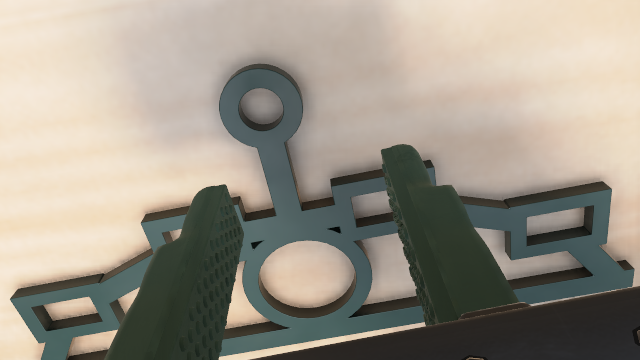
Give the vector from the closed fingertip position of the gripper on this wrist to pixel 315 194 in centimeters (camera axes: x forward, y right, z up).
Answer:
(6.9, 0.1, -0.3)

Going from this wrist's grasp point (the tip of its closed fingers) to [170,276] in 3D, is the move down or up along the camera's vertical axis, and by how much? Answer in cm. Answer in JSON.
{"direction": "down", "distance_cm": 1.8}

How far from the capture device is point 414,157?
0.135 m

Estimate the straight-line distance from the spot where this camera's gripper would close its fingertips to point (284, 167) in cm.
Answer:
5.5

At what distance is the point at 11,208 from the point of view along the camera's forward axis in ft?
0.722

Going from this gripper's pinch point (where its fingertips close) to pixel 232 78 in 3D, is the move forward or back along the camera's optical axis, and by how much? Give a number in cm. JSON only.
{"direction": "forward", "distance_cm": 3.5}

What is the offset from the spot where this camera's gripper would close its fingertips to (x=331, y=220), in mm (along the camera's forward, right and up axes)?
(66, 9, -14)

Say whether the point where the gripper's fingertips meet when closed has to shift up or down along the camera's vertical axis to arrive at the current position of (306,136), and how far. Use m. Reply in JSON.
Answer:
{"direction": "up", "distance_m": 0.023}

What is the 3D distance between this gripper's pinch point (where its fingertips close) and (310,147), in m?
0.061

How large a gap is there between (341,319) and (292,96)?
121mm

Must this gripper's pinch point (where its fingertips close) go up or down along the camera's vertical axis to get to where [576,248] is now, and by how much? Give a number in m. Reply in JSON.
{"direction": "down", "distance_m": 0.029}

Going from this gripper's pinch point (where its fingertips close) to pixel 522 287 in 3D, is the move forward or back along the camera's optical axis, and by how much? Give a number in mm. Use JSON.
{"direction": "forward", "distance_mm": 88}

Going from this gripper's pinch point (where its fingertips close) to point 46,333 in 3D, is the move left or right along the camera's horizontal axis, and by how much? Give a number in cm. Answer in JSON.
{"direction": "left", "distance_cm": 13.7}

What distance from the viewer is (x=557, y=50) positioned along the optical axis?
194 millimetres

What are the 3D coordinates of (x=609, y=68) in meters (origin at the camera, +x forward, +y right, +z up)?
(0.198, 0.120, 0.046)

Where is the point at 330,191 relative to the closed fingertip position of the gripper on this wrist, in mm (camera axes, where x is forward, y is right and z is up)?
(68, 8, -1)

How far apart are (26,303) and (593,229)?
0.276m

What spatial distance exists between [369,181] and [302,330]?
0.092 metres

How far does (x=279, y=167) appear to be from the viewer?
0.205m

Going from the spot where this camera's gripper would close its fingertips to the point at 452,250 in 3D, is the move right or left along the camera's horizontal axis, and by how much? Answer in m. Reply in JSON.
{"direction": "right", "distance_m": 0.030}
